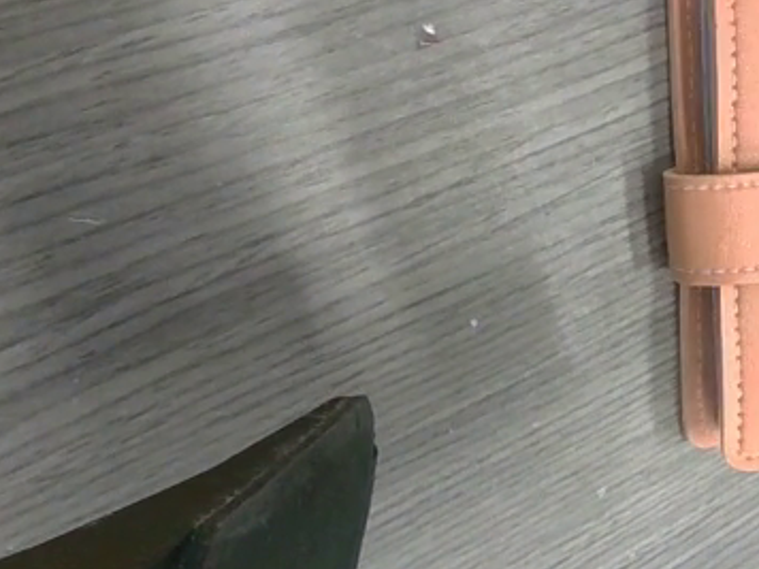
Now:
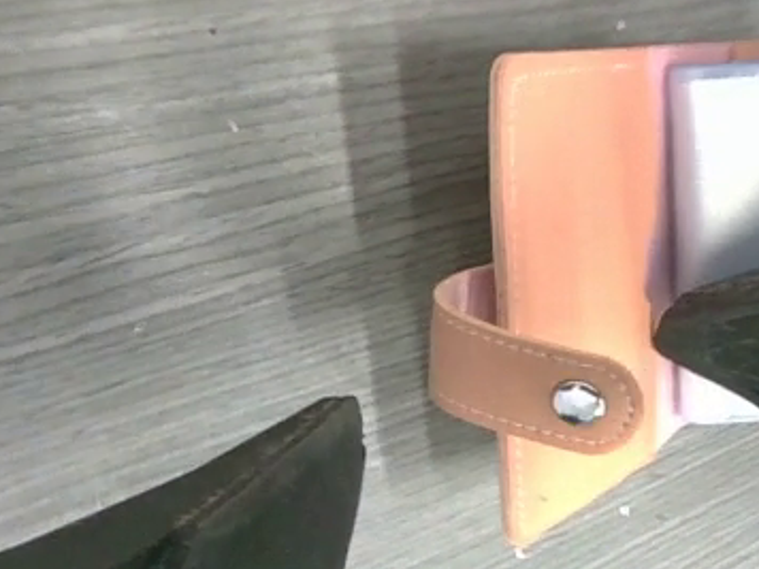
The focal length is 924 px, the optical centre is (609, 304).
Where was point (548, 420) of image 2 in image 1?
moved
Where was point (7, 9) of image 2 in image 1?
out of view
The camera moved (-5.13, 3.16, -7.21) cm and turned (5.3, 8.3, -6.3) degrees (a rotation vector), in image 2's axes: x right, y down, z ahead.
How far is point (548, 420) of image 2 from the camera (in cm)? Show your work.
Match in image 1: it moved, so can't triangulate
Depth ≈ 18.3 cm
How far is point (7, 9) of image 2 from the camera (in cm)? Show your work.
Match in image 1: out of view, so can't triangulate
Depth ≈ 15.3 cm
